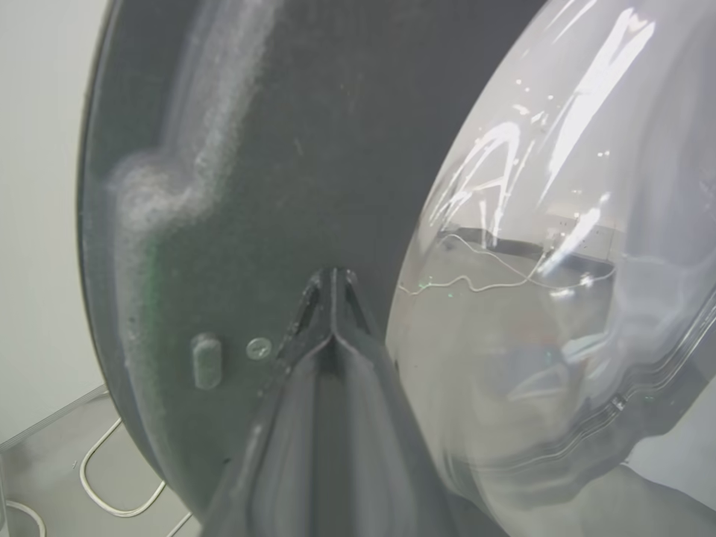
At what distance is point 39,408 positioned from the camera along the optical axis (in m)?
0.669

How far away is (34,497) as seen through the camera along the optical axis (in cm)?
64.7

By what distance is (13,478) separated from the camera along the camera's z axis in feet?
2.181

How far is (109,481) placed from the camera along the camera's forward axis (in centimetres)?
68.3
